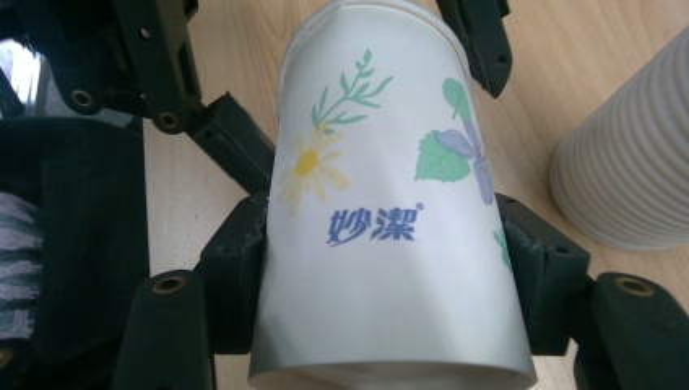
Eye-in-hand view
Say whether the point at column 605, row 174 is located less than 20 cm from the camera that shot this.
yes

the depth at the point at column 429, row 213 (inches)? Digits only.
2.3

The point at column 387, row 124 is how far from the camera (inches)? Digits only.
2.6

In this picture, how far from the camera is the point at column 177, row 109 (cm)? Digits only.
10.0

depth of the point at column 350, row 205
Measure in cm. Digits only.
5.9

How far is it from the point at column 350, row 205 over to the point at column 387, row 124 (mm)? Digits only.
18

